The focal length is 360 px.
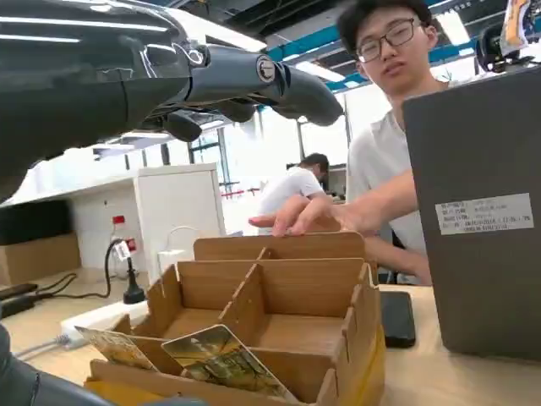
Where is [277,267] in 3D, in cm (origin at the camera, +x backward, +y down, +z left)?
(-32.5, 5.8, -0.6)

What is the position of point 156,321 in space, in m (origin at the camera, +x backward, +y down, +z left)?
(-0.344, 0.116, 0.111)

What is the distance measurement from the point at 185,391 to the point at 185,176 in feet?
1.643

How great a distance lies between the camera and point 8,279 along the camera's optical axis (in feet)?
3.101

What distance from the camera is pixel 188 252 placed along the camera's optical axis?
621 mm

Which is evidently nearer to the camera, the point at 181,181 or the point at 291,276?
the point at 291,276

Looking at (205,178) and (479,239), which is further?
(205,178)

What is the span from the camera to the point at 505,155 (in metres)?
0.293

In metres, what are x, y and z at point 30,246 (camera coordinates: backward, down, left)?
(-0.992, 0.126, 0.697)

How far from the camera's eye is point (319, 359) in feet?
0.713

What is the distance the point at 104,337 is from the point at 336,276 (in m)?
0.191

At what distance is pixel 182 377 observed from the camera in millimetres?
241

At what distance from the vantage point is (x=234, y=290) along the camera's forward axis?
36.2 centimetres

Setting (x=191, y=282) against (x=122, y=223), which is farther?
(x=122, y=223)

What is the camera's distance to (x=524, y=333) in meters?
0.325

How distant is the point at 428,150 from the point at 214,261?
222mm

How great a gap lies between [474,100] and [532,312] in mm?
184

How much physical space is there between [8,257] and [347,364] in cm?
105.8

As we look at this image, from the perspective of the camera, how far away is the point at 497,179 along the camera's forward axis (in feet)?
0.987

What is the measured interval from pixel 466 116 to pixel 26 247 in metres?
1.115

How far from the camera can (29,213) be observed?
3.305 ft
